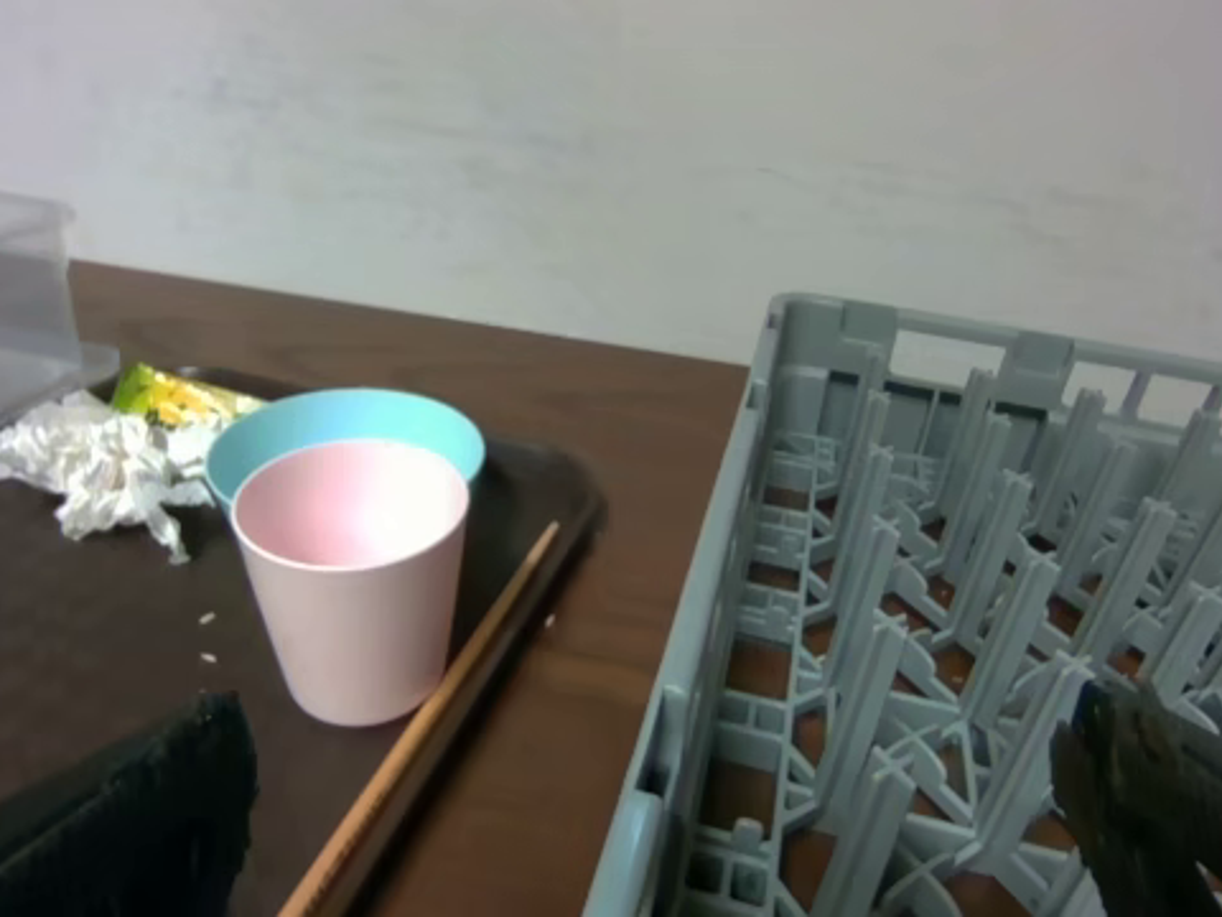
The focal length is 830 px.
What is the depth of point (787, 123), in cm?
53.8
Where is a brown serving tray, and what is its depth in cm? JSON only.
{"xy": [24, 640], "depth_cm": 31.4}
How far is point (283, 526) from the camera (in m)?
0.283
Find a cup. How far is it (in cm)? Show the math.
Location: (352, 508)
Opposite edges: (350, 441), (350, 724)
Apparent size = 724 - 441 = 283 px
Physical size ≈ 9.9 cm
Depth = focal length * physical size / apparent size = 830 * 9.9 / 283 = 29.0 cm
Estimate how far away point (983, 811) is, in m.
0.265
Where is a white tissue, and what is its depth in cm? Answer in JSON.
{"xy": [120, 467], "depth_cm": 37.0}
